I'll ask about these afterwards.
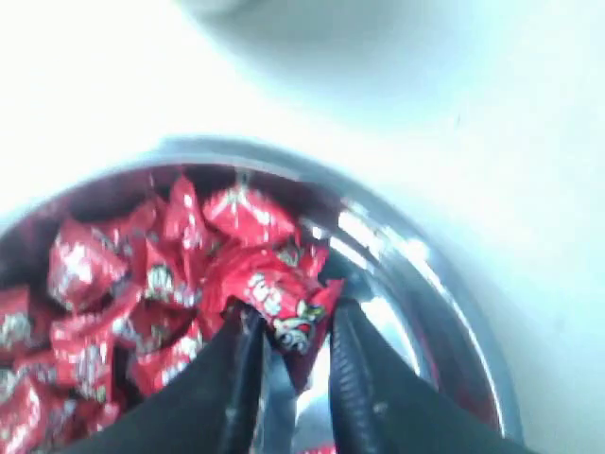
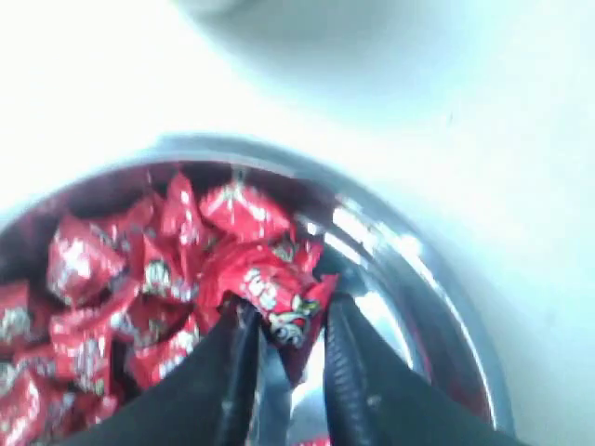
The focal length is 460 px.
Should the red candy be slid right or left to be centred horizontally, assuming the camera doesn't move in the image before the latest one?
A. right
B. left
A. right
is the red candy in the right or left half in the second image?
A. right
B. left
B. left
